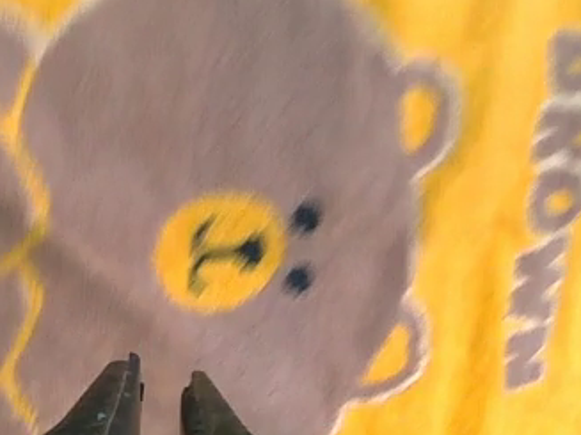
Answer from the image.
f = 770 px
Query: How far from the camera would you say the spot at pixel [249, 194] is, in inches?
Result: roughly 8.6 inches
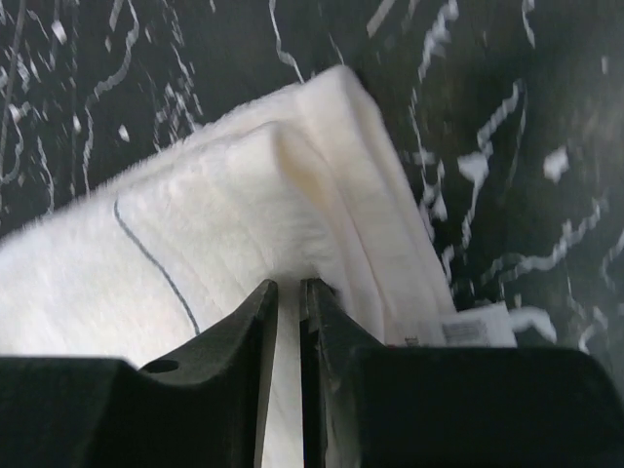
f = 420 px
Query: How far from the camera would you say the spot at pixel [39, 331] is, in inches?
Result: roughly 8.4 inches
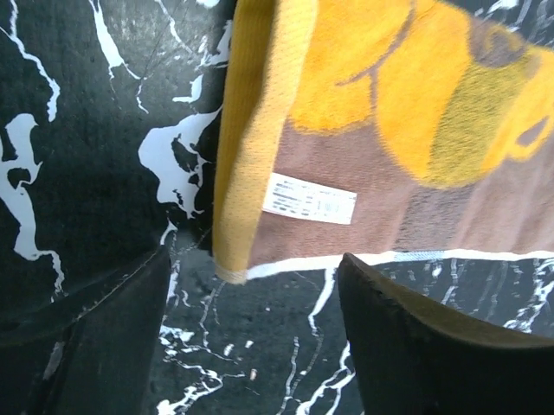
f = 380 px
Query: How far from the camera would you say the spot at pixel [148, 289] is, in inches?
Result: roughly 4.7 inches
